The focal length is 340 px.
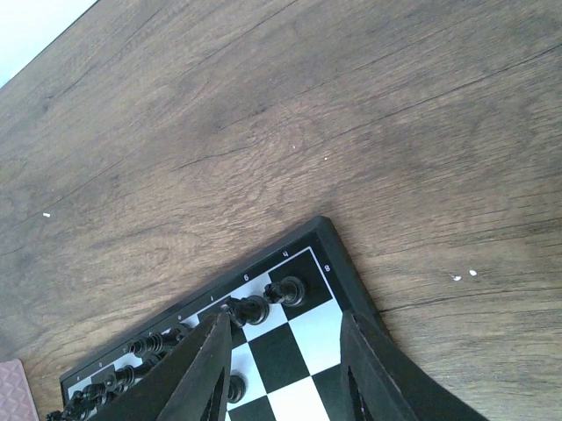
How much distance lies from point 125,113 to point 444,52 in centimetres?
29.1

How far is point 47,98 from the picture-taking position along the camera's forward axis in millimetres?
430

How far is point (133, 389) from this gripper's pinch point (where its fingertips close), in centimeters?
4.6

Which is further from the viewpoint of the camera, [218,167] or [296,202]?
[218,167]

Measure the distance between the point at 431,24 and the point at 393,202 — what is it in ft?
0.36

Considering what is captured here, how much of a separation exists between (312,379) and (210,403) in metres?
0.13

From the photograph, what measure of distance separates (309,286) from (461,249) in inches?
3.29

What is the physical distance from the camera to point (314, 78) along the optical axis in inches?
9.42

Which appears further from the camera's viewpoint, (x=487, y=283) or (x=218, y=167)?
(x=218, y=167)

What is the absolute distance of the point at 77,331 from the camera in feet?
1.06

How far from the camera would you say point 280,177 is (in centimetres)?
24.0

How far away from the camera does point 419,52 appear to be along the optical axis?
0.674 ft

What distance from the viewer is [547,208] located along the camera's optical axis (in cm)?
16.3

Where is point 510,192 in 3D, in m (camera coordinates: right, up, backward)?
(0.117, 0.009, -0.171)

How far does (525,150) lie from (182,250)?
0.772ft

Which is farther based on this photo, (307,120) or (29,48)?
(29,48)

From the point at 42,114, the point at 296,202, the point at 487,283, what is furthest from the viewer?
the point at 42,114

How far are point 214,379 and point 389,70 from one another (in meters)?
0.20

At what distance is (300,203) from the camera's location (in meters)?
0.23

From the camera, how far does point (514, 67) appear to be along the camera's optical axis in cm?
17.9

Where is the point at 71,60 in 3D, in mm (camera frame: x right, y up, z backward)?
(-255, 184, -416)

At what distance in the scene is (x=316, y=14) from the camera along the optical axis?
0.25 m

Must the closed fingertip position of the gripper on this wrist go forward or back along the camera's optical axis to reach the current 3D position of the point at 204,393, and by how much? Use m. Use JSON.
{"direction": "back", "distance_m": 0.022}

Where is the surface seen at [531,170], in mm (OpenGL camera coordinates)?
(125, 20, -168)

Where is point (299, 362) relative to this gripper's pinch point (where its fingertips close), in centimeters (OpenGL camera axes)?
(1.0, -5.2, -9.8)

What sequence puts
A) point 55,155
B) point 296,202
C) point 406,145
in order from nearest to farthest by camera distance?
point 406,145 → point 296,202 → point 55,155

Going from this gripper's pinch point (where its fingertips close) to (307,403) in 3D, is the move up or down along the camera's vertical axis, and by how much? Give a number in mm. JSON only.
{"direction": "down", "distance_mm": 72}
